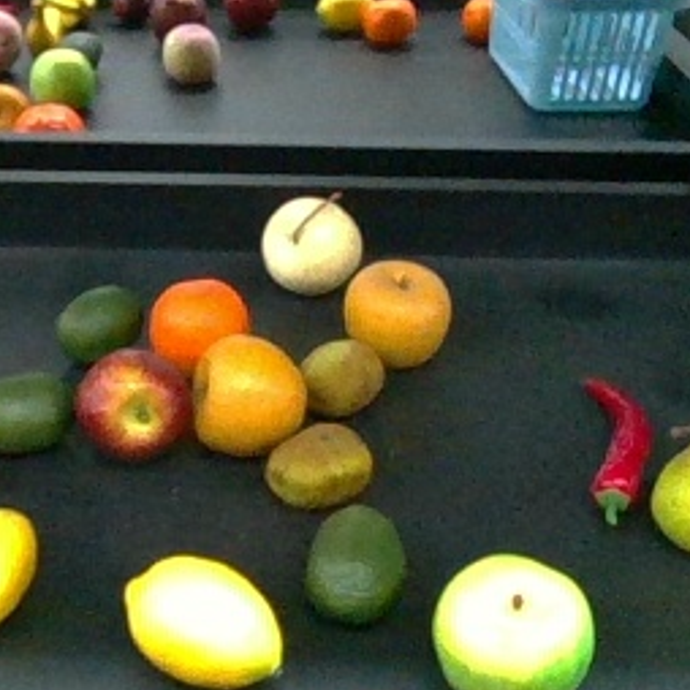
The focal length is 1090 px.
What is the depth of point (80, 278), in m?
1.027
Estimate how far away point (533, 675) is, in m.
0.563
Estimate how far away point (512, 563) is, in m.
0.607
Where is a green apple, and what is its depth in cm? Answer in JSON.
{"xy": [514, 626], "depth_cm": 57.4}
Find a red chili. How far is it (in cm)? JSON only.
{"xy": [615, 487], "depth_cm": 72.3}
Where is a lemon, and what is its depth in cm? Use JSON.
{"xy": [205, 631], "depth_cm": 59.4}
